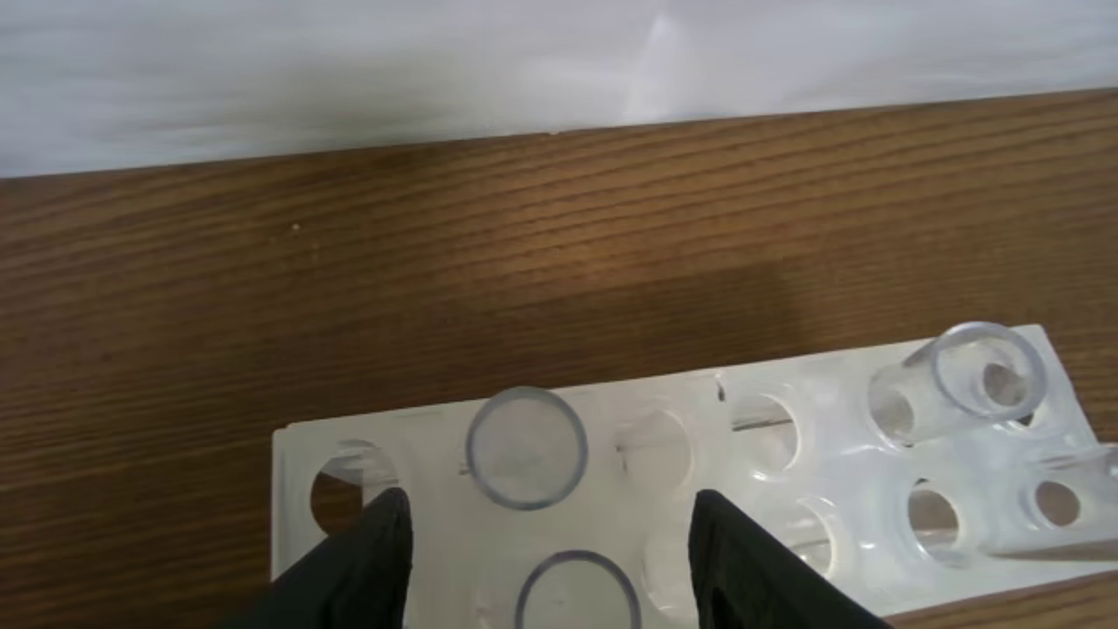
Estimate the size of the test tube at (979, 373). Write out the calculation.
Actual span ≈ 4.3 cm
Endpoints: (870, 400), (1040, 359)
Apparent span = √((1040 - 870)² + (400 - 359)²) = 175 px
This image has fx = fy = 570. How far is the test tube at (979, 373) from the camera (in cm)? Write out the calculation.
Depth = focal length · actual span / apparent span = 570 · 4.3 / 175 = 14.0 cm
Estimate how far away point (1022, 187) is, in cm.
27.7
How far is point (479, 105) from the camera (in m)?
0.24
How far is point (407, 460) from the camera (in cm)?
11.7
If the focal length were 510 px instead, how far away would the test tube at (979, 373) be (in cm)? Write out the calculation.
Depth = focal length · actual span / apparent span = 510 · 4.3 / 175 = 12.5 cm
